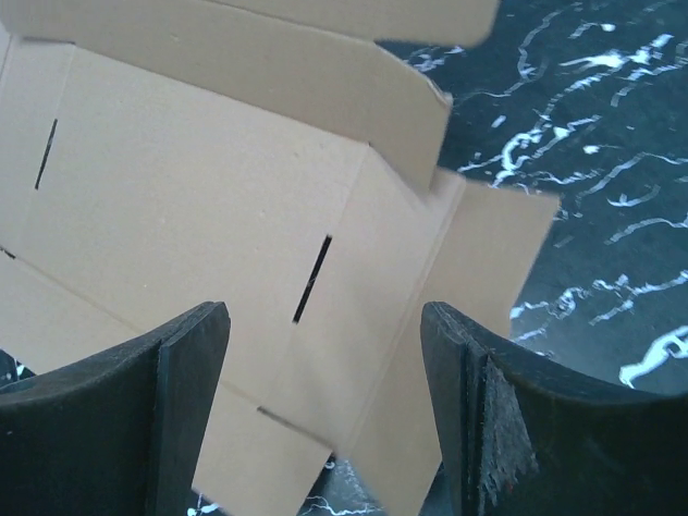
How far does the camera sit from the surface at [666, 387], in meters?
0.222 meters
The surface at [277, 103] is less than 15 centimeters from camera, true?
No
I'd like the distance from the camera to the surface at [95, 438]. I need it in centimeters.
7.4 centimeters
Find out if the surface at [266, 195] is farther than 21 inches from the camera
No
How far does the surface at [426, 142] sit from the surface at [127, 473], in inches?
8.3 inches
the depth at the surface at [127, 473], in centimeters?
8.5 centimeters
